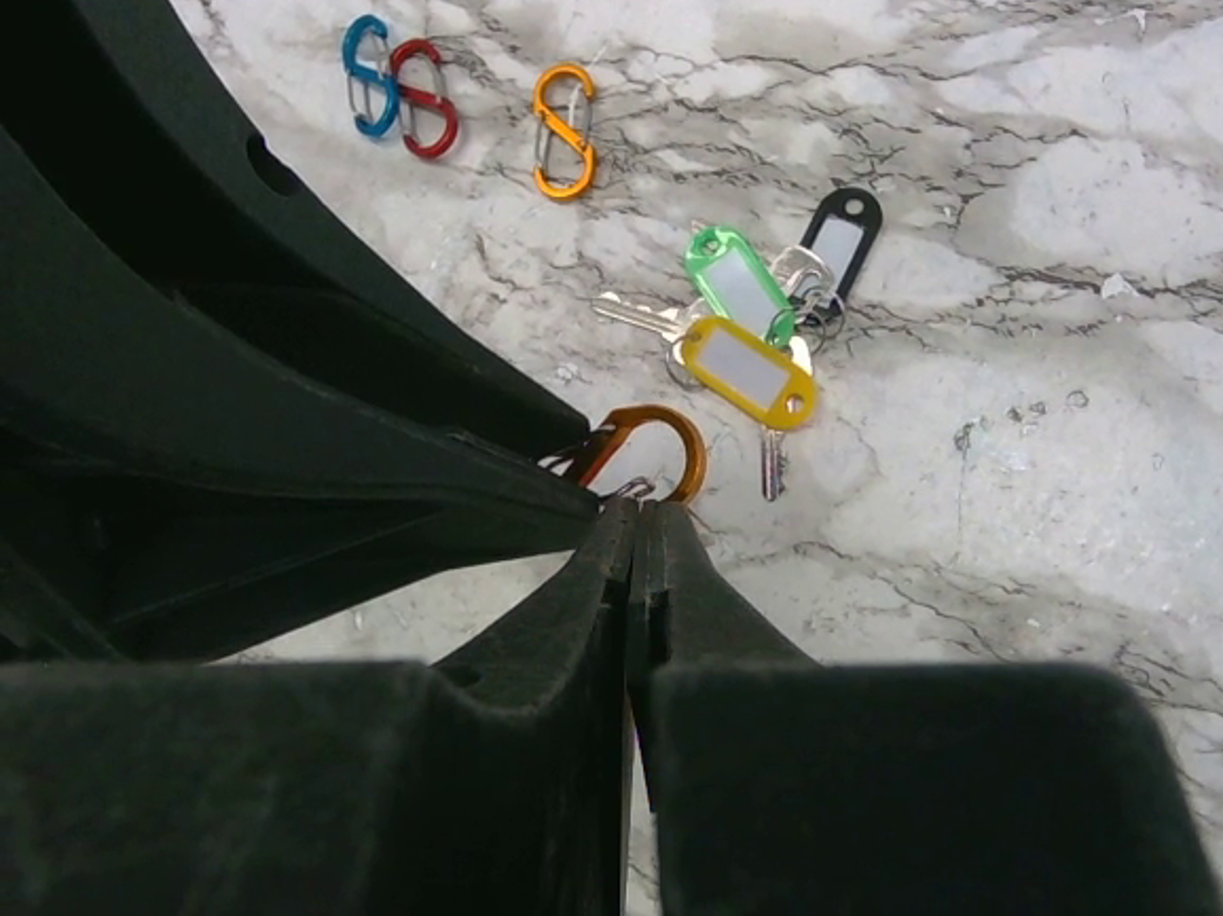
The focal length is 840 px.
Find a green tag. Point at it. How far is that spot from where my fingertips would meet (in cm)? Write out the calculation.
Where the fingertips would meet: at (642, 514), depth ≈ 14.9 cm
Green tag: at (731, 276), depth ≈ 27.7 cm
Forward = object depth - fingertip depth = 27.7 - 14.9 = 12.8 cm
Right of the fingertips ≈ 2.3 cm
Down from the fingertips ≈ -6.3 cm
Straight-line distance = √(forward² + right² + down²) = √(12.8² + 2.3² + (-6.3)²) = 14.5 cm
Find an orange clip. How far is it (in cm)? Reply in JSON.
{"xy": [553, 127], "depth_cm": 30.0}
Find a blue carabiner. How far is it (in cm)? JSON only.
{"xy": [369, 26], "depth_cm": 32.3}
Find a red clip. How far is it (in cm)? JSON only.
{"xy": [415, 47], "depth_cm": 31.6}
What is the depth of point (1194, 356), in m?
0.248
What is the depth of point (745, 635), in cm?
8.5
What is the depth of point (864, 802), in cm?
3.1
